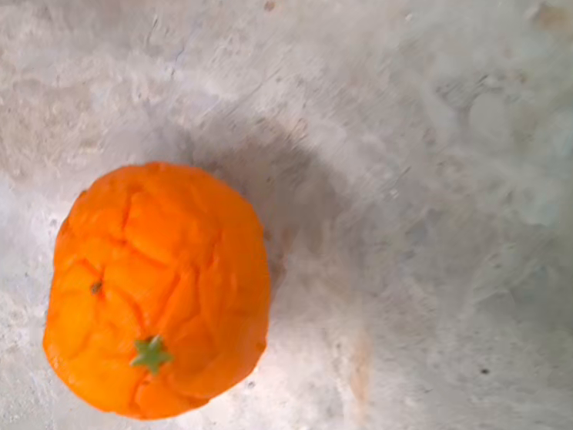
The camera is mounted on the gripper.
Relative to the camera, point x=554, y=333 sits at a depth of 181 millimetres.
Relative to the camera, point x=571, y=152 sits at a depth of 178 millimetres.
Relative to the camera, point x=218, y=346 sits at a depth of 142 millimetres.
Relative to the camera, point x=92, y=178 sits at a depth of 199 millimetres.
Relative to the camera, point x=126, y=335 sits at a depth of 132 millimetres.
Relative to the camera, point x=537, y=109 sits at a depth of 178 millimetres.
